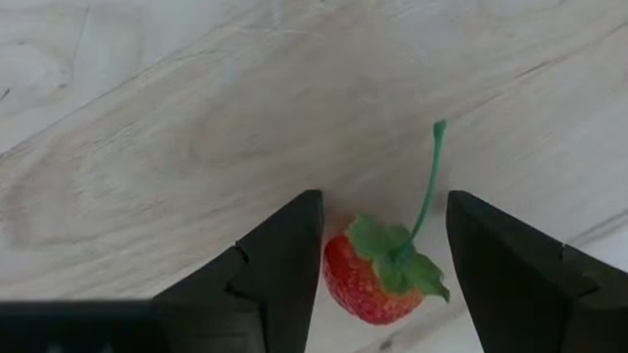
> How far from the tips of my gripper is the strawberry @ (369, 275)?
16 mm.
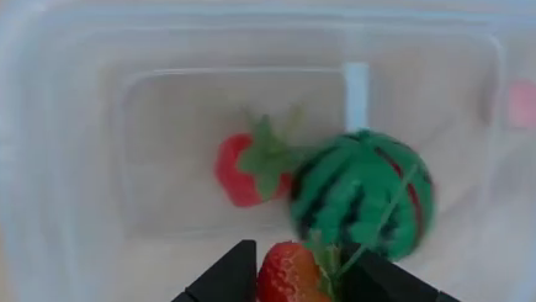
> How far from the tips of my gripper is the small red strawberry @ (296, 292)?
17 mm.
